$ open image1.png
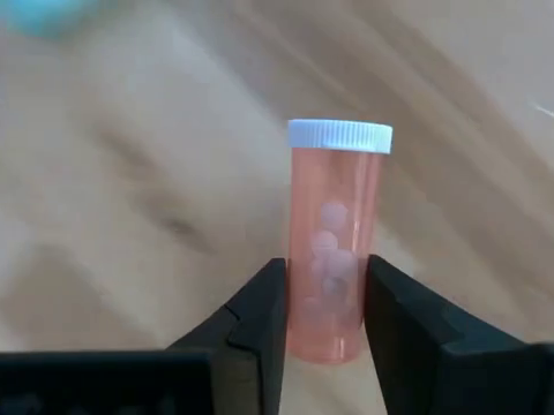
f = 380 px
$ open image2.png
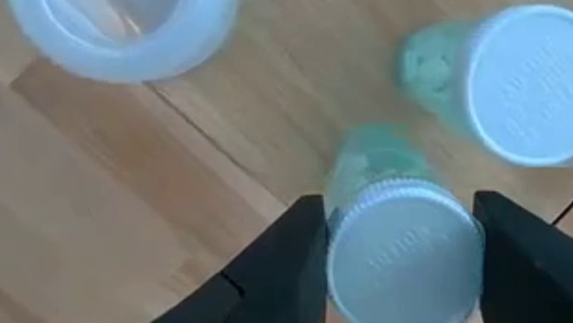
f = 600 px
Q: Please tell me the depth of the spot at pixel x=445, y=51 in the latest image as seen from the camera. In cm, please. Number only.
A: 12.7
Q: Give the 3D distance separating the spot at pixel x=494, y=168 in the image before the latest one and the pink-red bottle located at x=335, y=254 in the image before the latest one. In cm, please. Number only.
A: 6.7
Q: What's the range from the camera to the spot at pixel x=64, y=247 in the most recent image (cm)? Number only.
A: 31.0
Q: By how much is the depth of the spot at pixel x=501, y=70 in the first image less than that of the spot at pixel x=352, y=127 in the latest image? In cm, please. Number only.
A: 3.9
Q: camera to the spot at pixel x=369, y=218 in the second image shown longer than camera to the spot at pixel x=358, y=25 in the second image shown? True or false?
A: false
